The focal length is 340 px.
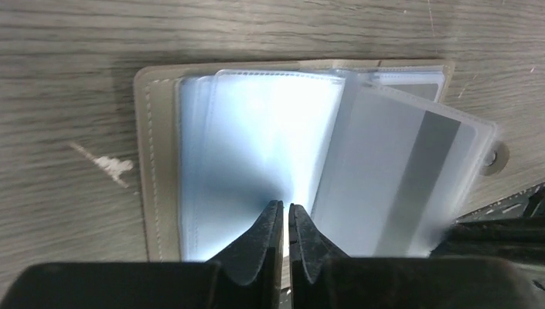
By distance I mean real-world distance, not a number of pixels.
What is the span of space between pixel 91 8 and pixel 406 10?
0.12m

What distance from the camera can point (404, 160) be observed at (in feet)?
0.43

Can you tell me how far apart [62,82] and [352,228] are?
5.12 inches

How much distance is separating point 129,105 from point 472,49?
7.03 inches

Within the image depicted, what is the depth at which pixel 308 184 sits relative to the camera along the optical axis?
15.3 centimetres

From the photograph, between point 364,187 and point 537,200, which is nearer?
point 364,187

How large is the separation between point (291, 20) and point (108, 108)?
0.225 feet

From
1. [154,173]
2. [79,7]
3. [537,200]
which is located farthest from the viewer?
[537,200]

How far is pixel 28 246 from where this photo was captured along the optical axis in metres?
0.11

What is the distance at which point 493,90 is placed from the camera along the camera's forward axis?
0.696ft

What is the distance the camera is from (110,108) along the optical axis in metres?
0.11

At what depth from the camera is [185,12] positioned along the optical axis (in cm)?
10.4

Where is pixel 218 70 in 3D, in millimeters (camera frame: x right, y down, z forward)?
(-18, -28, 115)

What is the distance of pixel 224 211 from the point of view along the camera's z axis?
139 mm

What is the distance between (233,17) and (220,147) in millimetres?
45

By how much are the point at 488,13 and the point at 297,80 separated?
0.13m

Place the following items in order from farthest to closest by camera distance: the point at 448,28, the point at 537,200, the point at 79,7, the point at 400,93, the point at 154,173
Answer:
the point at 537,200 → the point at 448,28 → the point at 400,93 → the point at 154,173 → the point at 79,7

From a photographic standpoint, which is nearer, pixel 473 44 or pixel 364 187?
pixel 364 187

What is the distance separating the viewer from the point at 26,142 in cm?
9.9

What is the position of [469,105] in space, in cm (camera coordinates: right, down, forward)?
(12.6, -3.1, 20.7)

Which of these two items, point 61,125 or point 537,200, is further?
point 537,200

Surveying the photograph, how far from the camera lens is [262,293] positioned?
6.4 cm

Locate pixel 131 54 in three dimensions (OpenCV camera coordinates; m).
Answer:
(-0.042, -0.029, 0.102)
